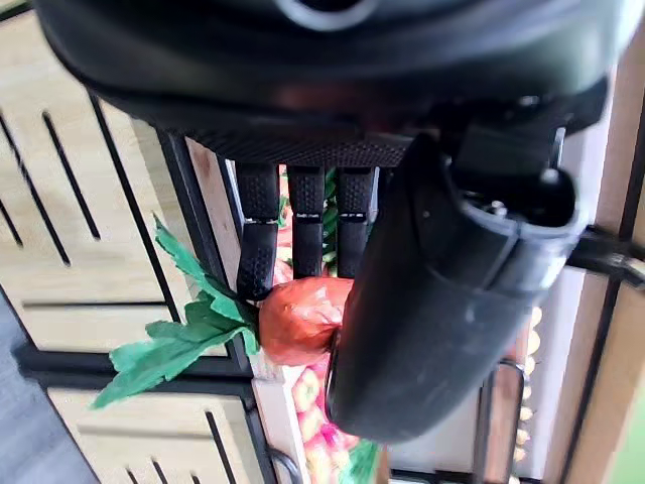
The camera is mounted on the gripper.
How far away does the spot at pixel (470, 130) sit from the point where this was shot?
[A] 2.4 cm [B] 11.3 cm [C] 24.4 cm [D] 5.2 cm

D

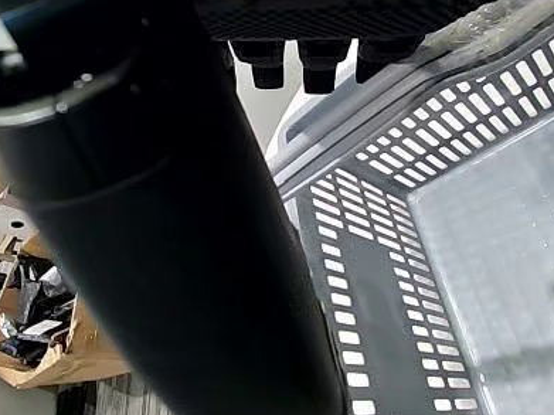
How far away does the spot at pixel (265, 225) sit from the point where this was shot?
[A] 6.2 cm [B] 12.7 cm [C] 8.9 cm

A

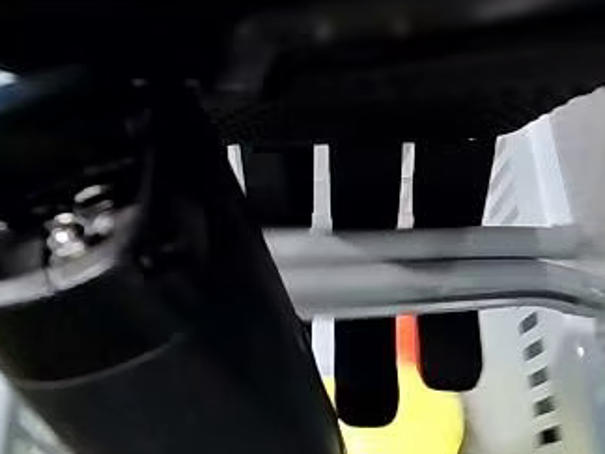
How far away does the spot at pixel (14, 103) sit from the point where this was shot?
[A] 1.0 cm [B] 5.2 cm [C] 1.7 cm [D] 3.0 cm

B

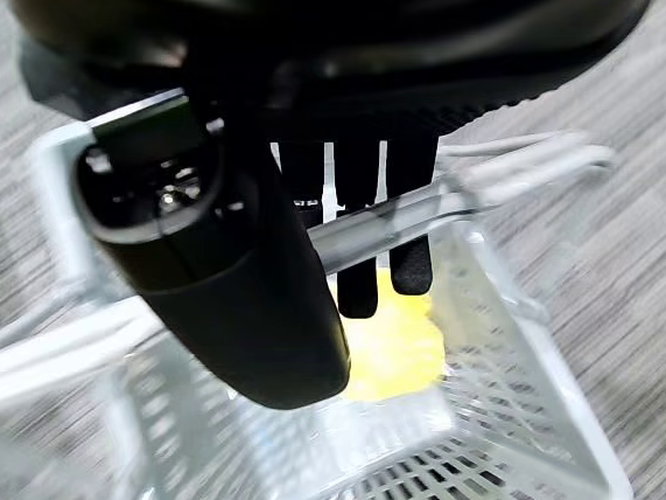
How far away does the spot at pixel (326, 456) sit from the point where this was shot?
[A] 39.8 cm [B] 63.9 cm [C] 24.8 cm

A

